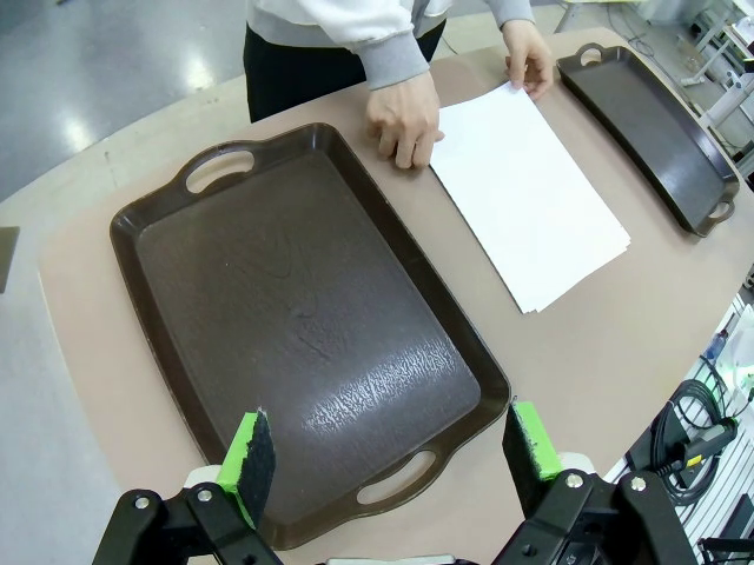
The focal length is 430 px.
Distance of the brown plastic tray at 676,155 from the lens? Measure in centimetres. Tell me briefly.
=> About 62.2 centimetres.
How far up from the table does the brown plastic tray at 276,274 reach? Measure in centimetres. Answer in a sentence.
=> I'd say 2.2 centimetres.
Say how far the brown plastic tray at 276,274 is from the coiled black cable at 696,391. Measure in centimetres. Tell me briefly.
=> ~76.8 centimetres
